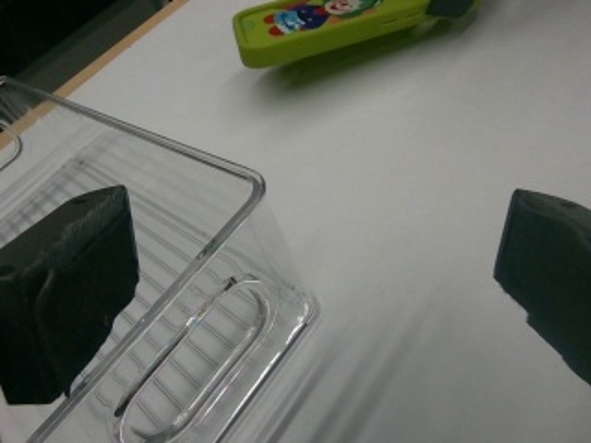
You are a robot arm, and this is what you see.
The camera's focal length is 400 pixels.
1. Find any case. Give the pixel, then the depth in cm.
(331, 24), 24.9 cm
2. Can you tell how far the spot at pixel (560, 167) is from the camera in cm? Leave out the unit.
17.3
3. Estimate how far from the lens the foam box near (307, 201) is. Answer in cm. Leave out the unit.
no foam box in view
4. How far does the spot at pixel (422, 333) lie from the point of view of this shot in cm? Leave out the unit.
14.7
